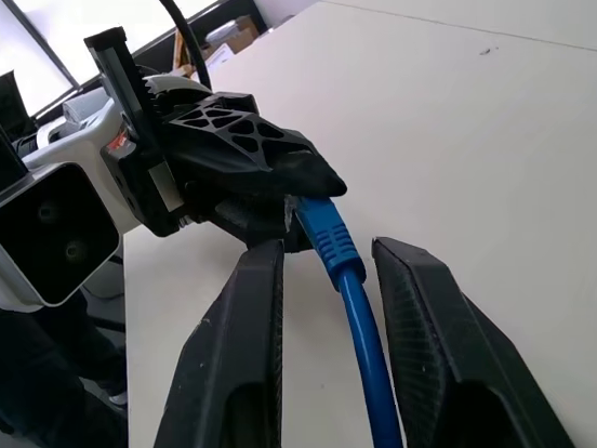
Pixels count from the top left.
Query: So which is further, the spot at pixel (138, 445) or the spot at pixel (198, 180)?
Result: The spot at pixel (138, 445)
Query: I'd like to know which is nearer the camera: the spot at pixel (104, 253) or the spot at pixel (241, 140).
Result: The spot at pixel (241, 140)
Query: Determine whether the spot at pixel (27, 184) is located at a distance greater than 3 in from the camera.
Result: Yes
Query: How far away from the viewer does the spot at pixel (105, 146) sit?
Result: 6.1 in
Query: what depth is the spot at pixel (131, 78) at
Result: 5.5 in
Query: Estimate how far the spot at pixel (27, 184) lies from the spot at pixel (241, 140) in the physical scene.
Result: 2.8 in
